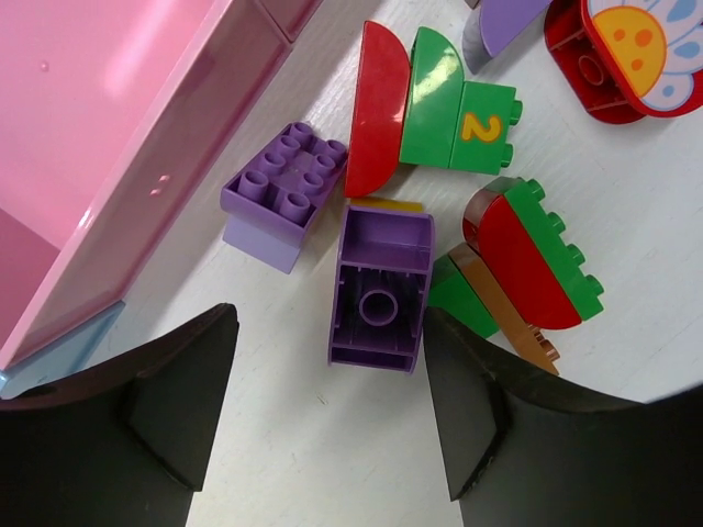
To bring the tool in line with the green lego seen at (437,70), nudge it right.
With the gripper as reference, the purple lego seen at (387,246) sits to the right.
In the gripper's forward direction, the gap from the tips to the green lego seen at (437,70) measures 7 centimetres.
Only counting the approach direction, the purple lego seen at (387,246) is forward of the fingertip plane by 3 centimetres.
